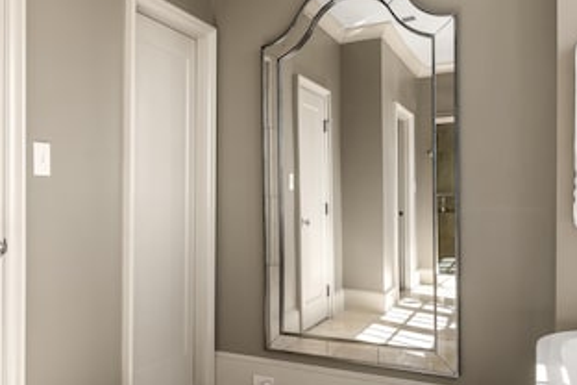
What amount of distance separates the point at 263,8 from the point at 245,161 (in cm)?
86

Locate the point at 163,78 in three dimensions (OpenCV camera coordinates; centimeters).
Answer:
(-67, -60, 293)

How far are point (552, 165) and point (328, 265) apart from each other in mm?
1125

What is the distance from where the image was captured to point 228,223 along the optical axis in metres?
3.23

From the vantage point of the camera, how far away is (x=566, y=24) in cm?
231

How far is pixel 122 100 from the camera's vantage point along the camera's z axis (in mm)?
2491

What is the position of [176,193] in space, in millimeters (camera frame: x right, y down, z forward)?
(-626, 7, 3017)

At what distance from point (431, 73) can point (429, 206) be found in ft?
2.07

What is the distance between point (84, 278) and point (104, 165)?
504 mm

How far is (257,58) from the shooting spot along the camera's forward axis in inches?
126

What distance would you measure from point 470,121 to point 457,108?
8cm

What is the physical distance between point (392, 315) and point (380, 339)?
14 centimetres

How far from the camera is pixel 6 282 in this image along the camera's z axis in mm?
1881

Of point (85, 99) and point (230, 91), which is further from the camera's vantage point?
point (230, 91)

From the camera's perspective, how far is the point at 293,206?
10.2ft

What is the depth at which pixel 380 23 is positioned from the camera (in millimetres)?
2930

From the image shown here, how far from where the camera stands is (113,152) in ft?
7.98

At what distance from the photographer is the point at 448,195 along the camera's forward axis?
2787mm

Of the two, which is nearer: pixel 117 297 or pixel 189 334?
pixel 117 297

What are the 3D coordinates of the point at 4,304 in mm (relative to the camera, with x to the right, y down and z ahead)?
(-1030, 406, 1872)
